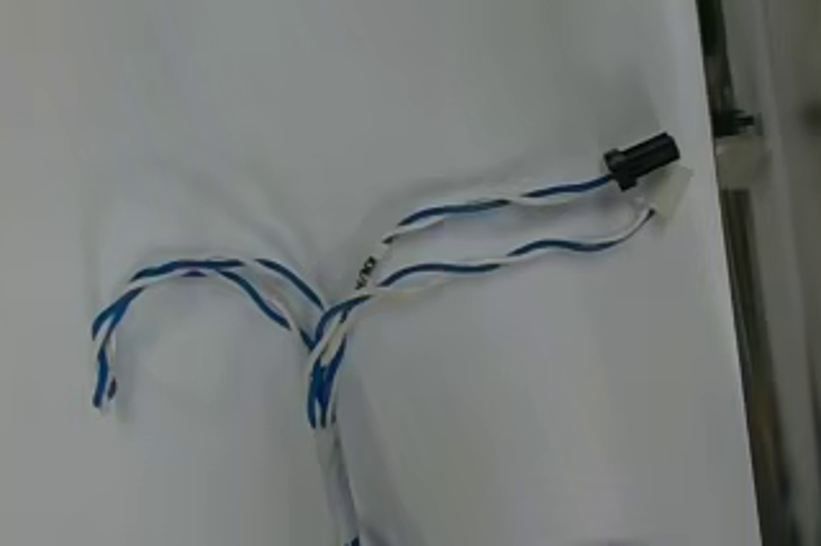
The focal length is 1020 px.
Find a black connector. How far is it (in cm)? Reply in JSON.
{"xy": [624, 170], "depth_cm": 15.8}
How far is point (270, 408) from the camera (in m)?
0.166
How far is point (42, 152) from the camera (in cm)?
15.6
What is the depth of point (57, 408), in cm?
16.5
